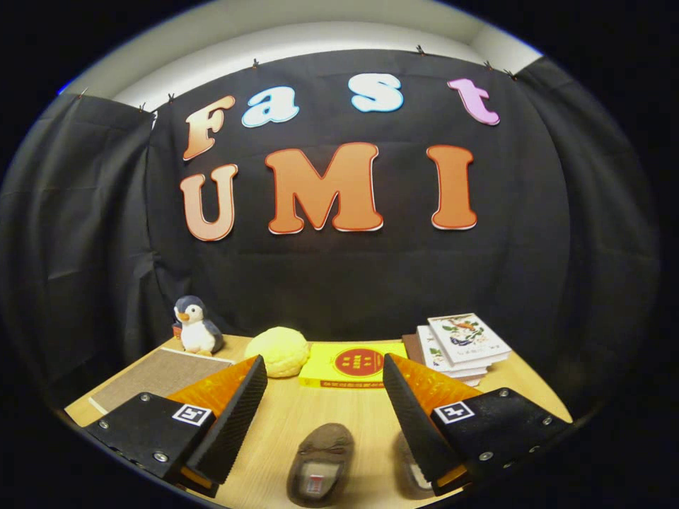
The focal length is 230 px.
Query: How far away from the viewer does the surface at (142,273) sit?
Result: ~75.7 cm
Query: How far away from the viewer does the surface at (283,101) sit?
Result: ~64.1 cm
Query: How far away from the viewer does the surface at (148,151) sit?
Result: ~77.5 cm
